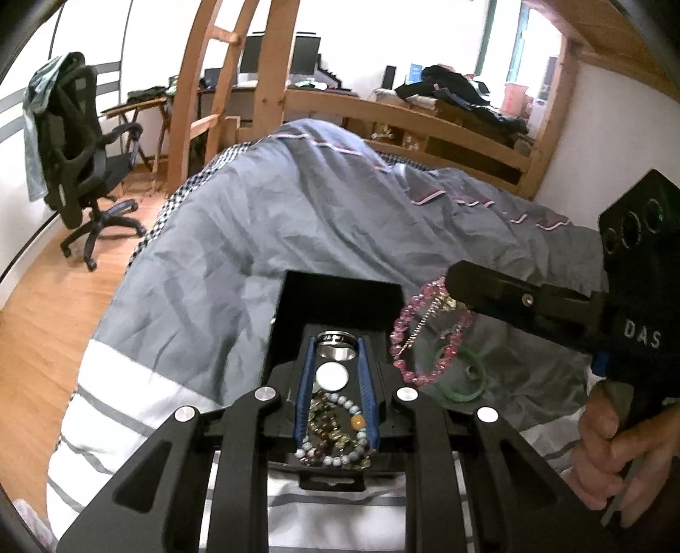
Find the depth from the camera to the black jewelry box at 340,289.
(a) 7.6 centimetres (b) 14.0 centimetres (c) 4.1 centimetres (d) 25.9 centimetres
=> (d)
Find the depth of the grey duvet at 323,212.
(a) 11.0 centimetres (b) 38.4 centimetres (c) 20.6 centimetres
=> (b)
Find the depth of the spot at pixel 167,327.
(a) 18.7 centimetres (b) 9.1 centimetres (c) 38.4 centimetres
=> (a)
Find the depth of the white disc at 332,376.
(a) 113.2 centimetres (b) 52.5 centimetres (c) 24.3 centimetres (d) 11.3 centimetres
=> (c)
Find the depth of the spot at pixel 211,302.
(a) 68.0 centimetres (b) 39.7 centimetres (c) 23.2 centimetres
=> (c)
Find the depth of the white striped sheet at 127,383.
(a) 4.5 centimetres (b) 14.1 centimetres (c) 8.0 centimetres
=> (b)
